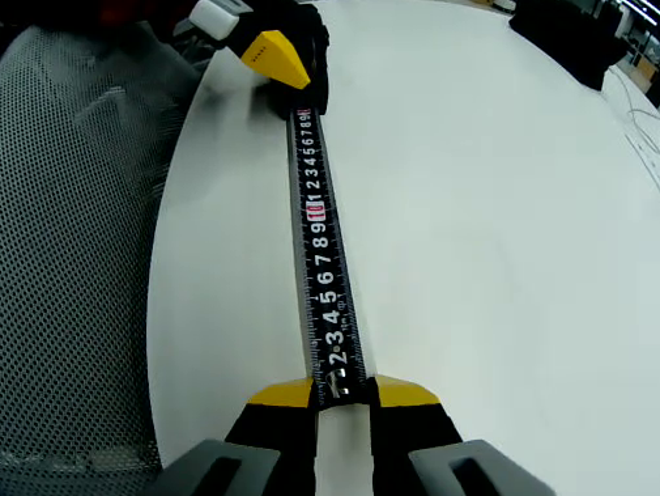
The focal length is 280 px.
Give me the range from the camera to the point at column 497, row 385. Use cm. approx. 12 centimeters
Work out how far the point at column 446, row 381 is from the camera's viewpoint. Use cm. approx. 12 centimeters
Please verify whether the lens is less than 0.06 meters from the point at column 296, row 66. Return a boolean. false
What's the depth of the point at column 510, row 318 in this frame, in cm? approx. 13 centimeters
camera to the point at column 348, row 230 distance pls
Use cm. approx. 16 centimeters
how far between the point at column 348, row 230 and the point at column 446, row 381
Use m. approx. 0.10 meters
